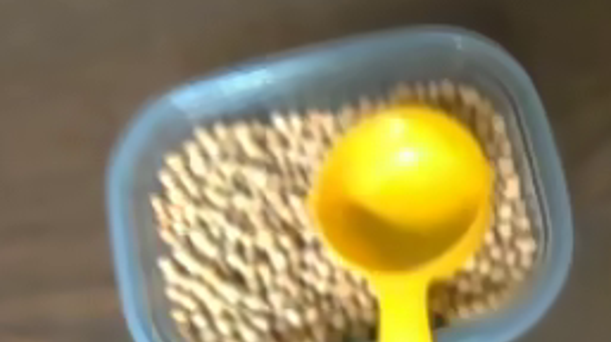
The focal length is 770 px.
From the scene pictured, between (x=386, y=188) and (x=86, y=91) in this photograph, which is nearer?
(x=386, y=188)

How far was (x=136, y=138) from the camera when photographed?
294mm

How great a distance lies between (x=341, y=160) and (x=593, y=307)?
0.420 ft

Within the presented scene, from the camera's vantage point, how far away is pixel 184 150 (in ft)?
1.010

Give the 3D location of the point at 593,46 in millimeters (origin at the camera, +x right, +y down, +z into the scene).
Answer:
(133, -58, 343)

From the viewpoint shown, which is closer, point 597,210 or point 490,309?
point 490,309

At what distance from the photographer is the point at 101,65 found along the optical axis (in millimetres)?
390

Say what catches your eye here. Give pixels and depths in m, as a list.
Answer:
- yellow scoop (400,193): 0.287 m

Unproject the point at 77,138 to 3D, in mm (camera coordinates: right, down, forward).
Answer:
(-105, -15, 383)

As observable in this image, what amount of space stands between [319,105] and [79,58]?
0.478ft

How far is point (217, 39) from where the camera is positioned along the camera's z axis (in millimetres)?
381

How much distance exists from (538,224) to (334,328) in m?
0.084

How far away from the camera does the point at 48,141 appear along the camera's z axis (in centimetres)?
38.5

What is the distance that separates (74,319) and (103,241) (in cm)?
3.7

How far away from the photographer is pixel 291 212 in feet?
0.995

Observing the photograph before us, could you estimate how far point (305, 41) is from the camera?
1.220 ft

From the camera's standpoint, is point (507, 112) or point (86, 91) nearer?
point (507, 112)

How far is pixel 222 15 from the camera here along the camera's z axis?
1.259 ft
